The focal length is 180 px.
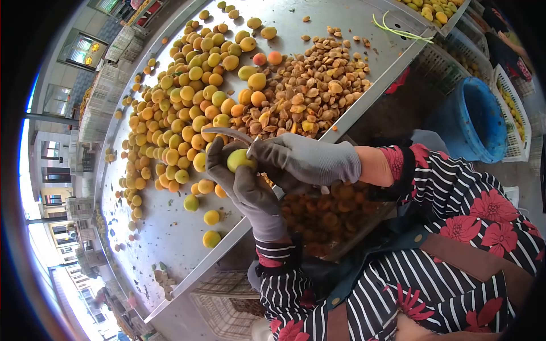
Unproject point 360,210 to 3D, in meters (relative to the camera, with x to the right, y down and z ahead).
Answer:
(0.222, 0.111, 0.502)

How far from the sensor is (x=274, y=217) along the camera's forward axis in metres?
0.237

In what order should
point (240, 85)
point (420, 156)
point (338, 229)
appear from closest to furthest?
point (420, 156), point (240, 85), point (338, 229)

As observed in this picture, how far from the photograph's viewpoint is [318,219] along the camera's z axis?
538 millimetres

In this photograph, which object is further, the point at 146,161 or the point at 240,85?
the point at 146,161

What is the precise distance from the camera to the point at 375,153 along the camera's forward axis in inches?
8.17

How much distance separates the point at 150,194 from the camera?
0.526m

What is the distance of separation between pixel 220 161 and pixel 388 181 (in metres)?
0.235

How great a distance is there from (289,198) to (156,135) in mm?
527

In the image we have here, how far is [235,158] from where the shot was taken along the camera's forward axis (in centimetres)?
22.1

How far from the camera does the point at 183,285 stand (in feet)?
1.373

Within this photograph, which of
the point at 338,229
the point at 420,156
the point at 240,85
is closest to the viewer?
the point at 420,156

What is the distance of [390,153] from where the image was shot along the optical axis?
0.207m

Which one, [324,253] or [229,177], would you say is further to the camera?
[324,253]

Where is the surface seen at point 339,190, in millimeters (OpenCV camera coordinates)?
(148, 48, 497)

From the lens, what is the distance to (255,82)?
36.4cm

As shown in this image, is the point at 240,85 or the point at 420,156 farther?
the point at 240,85

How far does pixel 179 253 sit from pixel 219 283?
1.272 feet

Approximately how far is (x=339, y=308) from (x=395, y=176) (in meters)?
0.213

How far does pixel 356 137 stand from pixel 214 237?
676mm

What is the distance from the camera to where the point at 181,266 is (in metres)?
0.484

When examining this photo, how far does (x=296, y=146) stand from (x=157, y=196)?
23.20 inches

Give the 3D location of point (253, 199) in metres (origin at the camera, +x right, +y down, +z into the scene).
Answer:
(-0.042, 0.030, 0.206)
